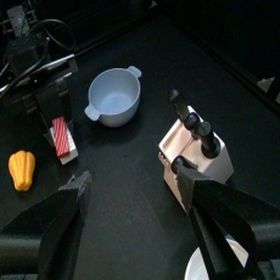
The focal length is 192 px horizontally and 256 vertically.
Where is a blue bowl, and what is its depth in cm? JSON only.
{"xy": [114, 97], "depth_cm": 52.2}
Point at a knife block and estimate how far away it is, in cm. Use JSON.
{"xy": [194, 146], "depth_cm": 31.8}
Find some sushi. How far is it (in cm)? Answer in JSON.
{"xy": [61, 138], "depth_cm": 42.9}
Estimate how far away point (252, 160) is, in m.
0.386
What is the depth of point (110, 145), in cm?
46.0
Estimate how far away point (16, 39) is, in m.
0.335
